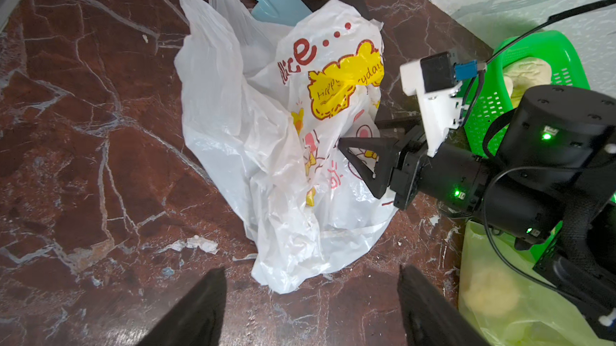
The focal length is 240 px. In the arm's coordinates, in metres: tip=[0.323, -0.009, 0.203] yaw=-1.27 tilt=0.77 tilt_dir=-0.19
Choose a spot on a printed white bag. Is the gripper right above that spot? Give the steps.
Printed white bag: at (282, 87)
Spot straight below the gripper: (245, 226)
Offset right in the image ≈ 0.023 m
Offset up in the image ≈ 0.130 m
Image right, in the arm's axes = (cos(yaw), sin(yaw)) = (cos(-1.27), sin(-1.27)) = (0.296, -0.955)
Image up, in the arm's axes = (-sin(yaw), cos(yaw)) = (0.955, 0.296)
Move = offset right · image right + offset up · image up = 0.023 · (0.296, -0.955) + 0.130 · (0.955, 0.296) = (0.131, 0.017) m
Goal = tip + move = (0.323, -0.009) + (0.131, 0.017) = (0.454, 0.008) m
Distance to move = √(0.131² + 0.017²) = 0.132 m
Lined up (within 0.02 m)? 0.132 ≥ 0.02, so no
